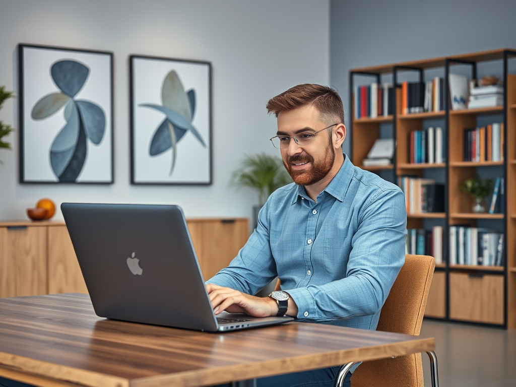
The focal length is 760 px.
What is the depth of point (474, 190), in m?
5.785
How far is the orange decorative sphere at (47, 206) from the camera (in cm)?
536.7
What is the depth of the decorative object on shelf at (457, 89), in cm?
581.6
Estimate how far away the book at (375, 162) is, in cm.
636.7
